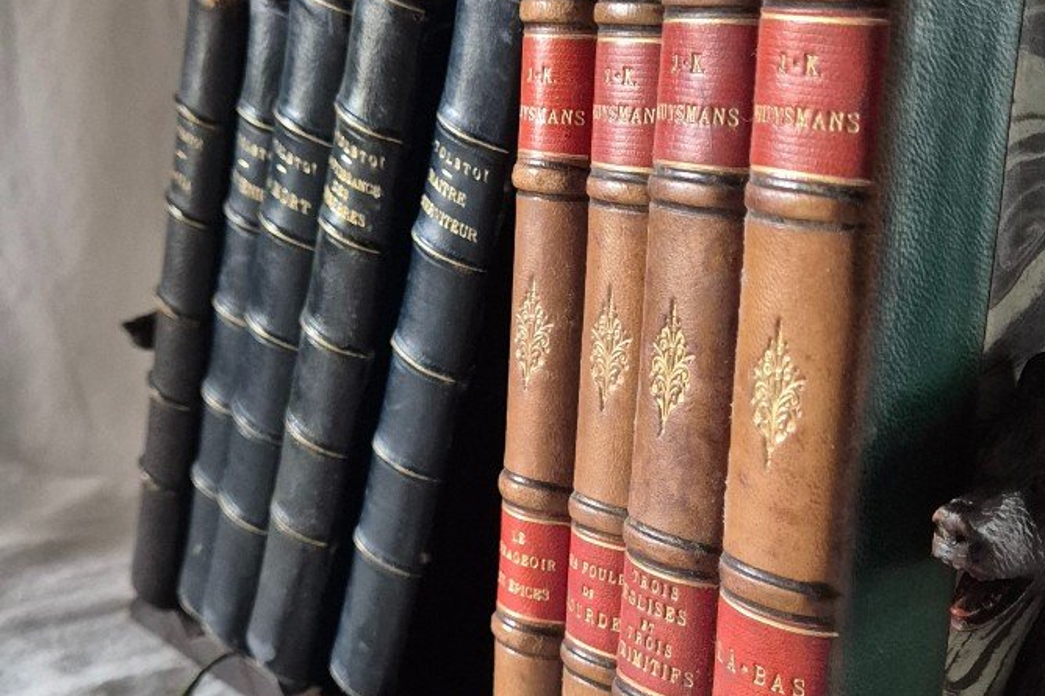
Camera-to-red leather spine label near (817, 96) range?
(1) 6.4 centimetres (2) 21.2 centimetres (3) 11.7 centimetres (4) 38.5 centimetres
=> (4) 38.5 centimetres
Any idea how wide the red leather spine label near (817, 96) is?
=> 2.5 centimetres
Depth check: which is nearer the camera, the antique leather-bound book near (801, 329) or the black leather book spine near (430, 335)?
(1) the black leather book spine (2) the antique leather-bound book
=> (2) the antique leather-bound book
